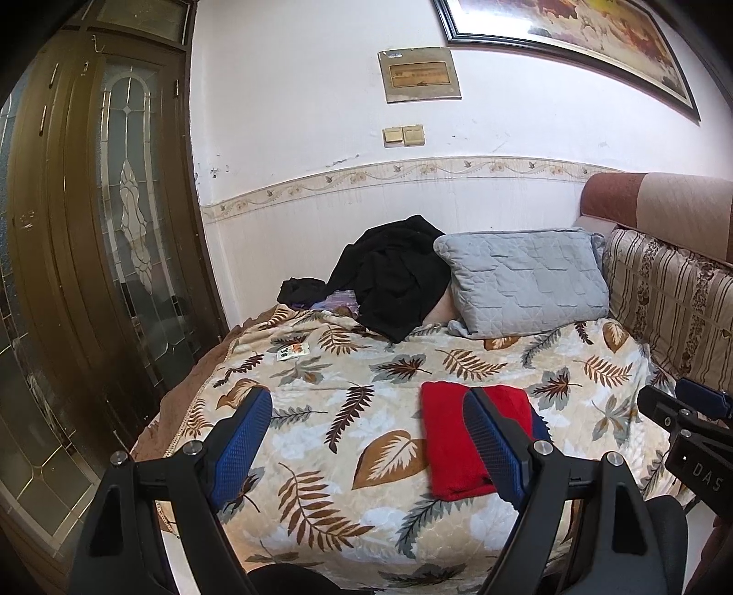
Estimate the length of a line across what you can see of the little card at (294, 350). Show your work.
Real size ≈ 10.6 cm
Opposite edges: (276, 355), (309, 347)
Size in pixels = √((309 − 276)² + (355 − 347)²) = 34 px
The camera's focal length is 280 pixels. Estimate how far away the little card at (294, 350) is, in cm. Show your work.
Depth = focal length × real size ÷ size in pixels = 280 × 10.6 ÷ 34 = 87.3 cm
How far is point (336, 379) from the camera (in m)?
0.69
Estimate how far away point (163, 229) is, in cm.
98.8
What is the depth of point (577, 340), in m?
0.66
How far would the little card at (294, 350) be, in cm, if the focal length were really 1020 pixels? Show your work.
Depth = focal length × real size ÷ size in pixels = 1020 × 10.6 ÷ 34 = 318.0 cm
